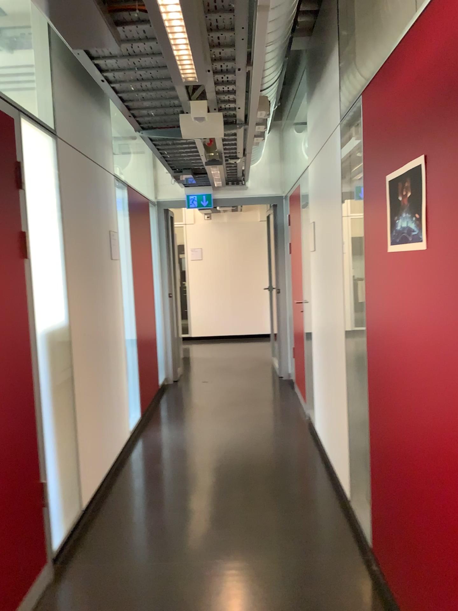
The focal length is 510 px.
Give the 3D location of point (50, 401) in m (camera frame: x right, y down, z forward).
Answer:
(-0.87, 0.47, 2.46)

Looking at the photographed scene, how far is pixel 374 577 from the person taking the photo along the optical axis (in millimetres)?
2258

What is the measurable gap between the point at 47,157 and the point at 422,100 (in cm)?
188

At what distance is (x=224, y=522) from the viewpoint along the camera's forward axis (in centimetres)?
282

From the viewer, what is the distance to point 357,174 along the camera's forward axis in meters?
2.40

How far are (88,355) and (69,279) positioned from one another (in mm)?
538

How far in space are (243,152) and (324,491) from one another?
9.29 feet

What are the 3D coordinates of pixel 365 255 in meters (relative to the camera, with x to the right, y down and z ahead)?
(0.61, -0.22, 2.29)

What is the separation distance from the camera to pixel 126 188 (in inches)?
172

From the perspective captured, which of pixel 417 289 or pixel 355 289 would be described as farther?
pixel 355 289

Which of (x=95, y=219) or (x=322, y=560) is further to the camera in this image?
(x=95, y=219)

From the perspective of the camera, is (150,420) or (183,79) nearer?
(183,79)

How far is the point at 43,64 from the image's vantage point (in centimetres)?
267

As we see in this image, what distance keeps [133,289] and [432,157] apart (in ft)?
11.3

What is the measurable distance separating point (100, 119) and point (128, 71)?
131 centimetres

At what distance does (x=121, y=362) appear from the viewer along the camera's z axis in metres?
4.02

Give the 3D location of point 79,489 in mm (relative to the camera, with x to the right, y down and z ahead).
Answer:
(-852, 1045, 2875)

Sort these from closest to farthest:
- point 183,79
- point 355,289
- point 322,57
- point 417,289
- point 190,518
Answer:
point 417,289, point 183,79, point 355,289, point 190,518, point 322,57

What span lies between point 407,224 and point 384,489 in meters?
1.08

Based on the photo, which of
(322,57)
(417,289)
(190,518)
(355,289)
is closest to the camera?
(417,289)

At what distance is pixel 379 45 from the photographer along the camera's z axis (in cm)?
240

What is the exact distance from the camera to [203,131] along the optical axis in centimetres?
291

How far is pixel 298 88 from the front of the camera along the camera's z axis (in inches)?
134
